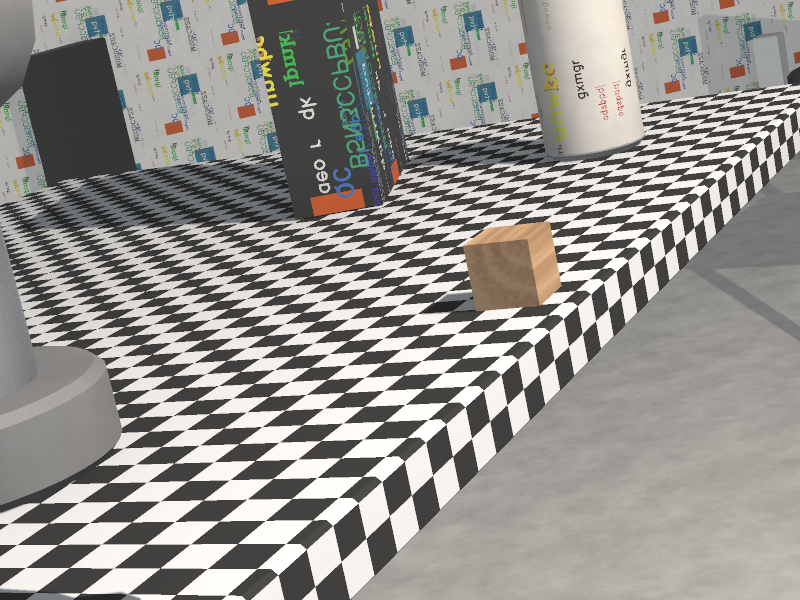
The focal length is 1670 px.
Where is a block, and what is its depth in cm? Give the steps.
Position in the image: (512, 266)
Opposite edges: (469, 275), (556, 259)
Span in pixels = sqrt((556 - 469)**2 + (275 - 259)**2) = 88 px
Physical span ~ 4.2 cm
Distance = focal length * physical span / span in pixels = 1670 * 4.2 / 88 = 79.7 cm
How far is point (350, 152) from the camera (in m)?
1.058
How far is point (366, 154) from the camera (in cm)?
105.7
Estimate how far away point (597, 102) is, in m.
1.063
